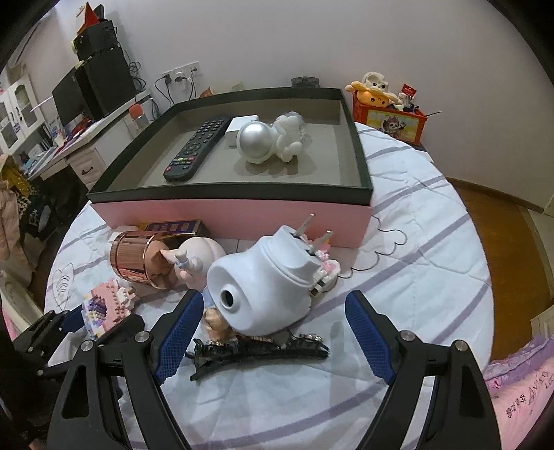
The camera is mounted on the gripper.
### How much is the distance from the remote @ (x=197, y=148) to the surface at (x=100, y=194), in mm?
136 millimetres

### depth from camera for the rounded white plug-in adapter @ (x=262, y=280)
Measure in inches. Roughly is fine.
4 inches

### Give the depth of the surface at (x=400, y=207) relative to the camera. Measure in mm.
176 millimetres

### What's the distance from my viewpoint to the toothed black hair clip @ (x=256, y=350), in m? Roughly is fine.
0.12 metres

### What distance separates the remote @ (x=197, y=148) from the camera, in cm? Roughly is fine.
25 centimetres

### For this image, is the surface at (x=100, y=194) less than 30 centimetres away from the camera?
yes

